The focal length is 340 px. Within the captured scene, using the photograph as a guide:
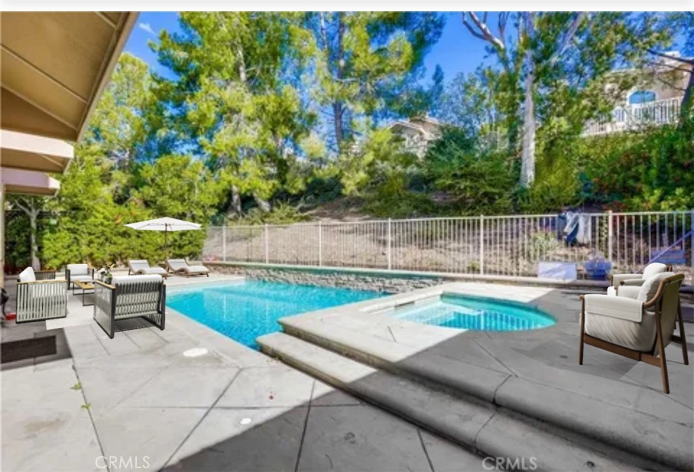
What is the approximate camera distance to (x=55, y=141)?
4812mm

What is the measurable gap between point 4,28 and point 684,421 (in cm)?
521

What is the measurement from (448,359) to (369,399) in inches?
33.5

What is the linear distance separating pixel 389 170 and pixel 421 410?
41.8 ft

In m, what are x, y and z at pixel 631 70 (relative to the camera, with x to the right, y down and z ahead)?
(8.82, -5.13, 10.47)

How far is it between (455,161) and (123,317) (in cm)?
1091

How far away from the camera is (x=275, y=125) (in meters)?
14.7

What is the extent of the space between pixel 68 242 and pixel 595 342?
13.8 m

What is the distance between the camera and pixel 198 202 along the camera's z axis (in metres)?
14.1

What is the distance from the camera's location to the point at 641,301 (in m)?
2.69

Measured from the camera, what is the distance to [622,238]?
734 cm

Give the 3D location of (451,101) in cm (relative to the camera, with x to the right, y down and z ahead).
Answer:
(439, -566, 1424)

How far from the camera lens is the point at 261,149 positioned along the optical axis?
14.9 m

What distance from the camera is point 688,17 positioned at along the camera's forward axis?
30.7 ft

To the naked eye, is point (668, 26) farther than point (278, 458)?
Yes

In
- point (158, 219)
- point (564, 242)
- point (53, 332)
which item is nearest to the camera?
point (53, 332)

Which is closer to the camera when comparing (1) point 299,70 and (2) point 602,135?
(2) point 602,135

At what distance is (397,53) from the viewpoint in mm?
13727

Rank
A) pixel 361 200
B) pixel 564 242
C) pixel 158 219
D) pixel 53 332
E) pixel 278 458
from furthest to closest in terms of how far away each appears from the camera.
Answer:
pixel 361 200
pixel 158 219
pixel 564 242
pixel 53 332
pixel 278 458

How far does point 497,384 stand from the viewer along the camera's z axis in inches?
102

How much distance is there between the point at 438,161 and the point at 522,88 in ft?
12.0

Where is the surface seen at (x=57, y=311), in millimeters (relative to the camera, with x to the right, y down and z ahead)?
(-4589, 1194, 5359)

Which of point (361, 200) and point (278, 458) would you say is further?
point (361, 200)
